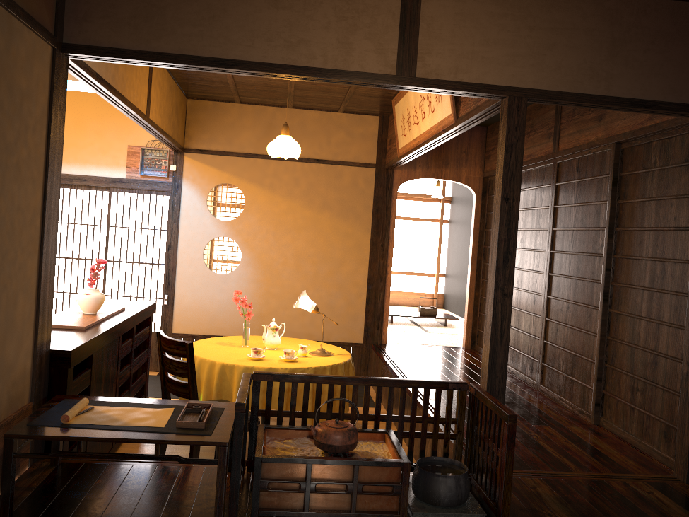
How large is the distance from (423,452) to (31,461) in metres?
1.93

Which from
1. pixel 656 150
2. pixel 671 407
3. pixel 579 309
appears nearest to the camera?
pixel 671 407

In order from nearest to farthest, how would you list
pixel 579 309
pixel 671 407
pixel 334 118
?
pixel 671 407, pixel 579 309, pixel 334 118

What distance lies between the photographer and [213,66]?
309cm

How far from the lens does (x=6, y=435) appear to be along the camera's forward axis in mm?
2482

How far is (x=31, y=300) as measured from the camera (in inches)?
115

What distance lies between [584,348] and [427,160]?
3164 millimetres

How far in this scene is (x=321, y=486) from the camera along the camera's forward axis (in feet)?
8.53

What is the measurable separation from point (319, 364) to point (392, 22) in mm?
2491

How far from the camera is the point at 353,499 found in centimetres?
259

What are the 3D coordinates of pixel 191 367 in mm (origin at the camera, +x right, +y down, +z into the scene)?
(-911, 646, 3731)

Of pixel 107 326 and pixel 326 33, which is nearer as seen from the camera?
pixel 326 33

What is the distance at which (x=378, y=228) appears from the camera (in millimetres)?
7137

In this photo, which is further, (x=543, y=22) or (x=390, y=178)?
(x=390, y=178)

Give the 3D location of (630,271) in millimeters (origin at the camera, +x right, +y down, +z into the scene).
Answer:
(1928, 85, 4233)

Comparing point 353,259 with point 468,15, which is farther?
point 353,259

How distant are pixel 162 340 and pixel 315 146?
144 inches

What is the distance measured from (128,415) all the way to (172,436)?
34cm

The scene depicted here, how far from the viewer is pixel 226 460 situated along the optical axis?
8.45 feet

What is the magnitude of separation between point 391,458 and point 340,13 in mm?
2167

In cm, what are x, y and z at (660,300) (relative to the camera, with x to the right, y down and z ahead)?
(195, 26, 389)

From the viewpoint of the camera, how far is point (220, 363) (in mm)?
4466

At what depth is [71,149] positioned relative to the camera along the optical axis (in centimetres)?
676
